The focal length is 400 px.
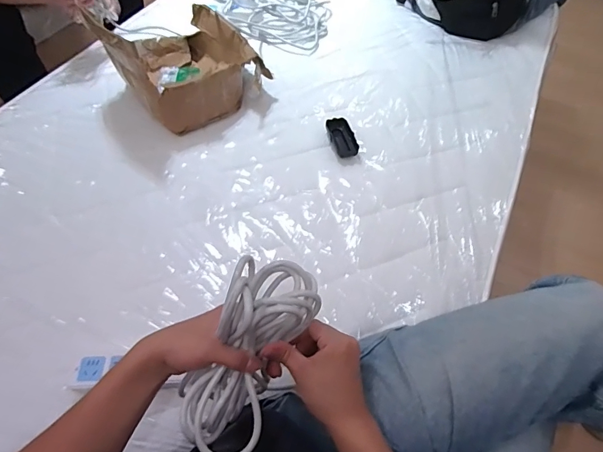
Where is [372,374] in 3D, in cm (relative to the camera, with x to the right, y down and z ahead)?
(8.5, 17.8, 47.6)

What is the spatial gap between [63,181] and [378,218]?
0.662m

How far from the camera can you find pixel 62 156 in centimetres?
91.1

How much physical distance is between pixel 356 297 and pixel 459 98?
636 mm

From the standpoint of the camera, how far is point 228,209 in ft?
2.648

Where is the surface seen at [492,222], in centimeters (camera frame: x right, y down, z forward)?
(38.9, -0.7, 79.6)

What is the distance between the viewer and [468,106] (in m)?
1.000

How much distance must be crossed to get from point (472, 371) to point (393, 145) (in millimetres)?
583

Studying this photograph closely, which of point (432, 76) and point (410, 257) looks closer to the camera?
point (410, 257)

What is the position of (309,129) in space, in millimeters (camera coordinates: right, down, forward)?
(20, -226, 942)

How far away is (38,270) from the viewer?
2.527 ft

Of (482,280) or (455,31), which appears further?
(455,31)

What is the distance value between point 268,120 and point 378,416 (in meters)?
0.712

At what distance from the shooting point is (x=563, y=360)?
1.458 feet

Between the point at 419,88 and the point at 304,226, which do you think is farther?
the point at 419,88

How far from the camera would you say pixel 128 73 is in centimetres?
83.7

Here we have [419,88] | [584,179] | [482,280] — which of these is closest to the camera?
[482,280]

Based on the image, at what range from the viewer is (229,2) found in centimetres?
118.2

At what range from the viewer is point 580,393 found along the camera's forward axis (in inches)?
18.24

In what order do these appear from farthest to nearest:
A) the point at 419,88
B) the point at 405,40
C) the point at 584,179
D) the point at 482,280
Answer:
the point at 584,179
the point at 405,40
the point at 419,88
the point at 482,280

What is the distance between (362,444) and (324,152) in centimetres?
61.9

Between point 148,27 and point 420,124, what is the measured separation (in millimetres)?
837

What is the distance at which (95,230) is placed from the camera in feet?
2.591
